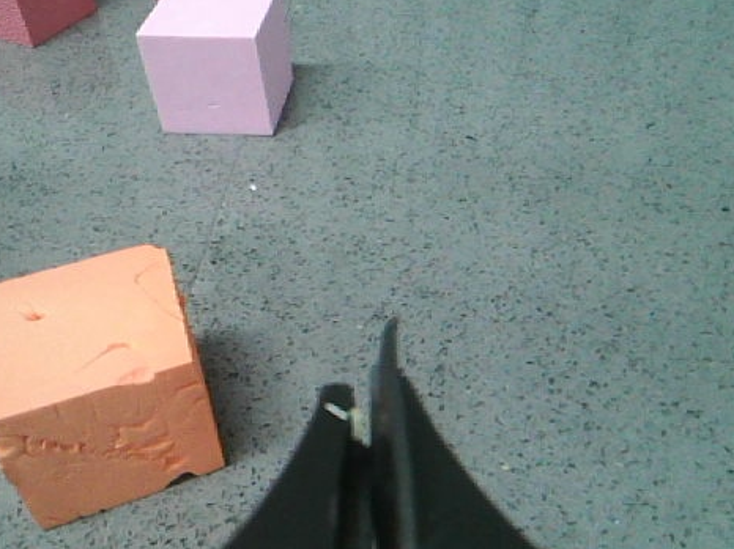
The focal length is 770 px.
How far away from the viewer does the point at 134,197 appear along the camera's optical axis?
1.272ft

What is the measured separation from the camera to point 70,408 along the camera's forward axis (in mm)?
231

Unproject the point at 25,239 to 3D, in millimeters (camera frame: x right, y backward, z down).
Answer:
(-162, -368, -17)

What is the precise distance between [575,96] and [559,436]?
226mm

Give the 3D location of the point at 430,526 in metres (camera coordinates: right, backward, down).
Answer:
(0.006, -0.078, 0.024)

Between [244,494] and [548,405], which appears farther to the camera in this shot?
[548,405]

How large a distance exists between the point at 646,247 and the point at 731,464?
107 millimetres

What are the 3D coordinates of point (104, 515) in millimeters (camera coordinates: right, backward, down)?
(-88, -267, 81)

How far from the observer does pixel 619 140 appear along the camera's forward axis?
1.322 feet

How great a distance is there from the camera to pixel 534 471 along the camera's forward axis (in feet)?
0.89

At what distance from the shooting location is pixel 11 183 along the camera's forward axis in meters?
0.40

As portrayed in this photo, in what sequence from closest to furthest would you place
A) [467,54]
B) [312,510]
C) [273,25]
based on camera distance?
[312,510] → [273,25] → [467,54]

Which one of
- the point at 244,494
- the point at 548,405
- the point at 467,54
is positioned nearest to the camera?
the point at 244,494

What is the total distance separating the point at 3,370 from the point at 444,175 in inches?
8.97

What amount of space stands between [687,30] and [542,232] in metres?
0.22

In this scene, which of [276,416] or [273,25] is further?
[273,25]

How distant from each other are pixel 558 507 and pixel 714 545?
0.05 m

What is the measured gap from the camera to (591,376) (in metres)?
0.30

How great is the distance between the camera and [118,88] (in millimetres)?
463

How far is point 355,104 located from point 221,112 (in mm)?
78

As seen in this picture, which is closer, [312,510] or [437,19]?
[312,510]

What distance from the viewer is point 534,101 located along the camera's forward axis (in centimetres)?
43.3

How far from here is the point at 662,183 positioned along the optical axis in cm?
37.7
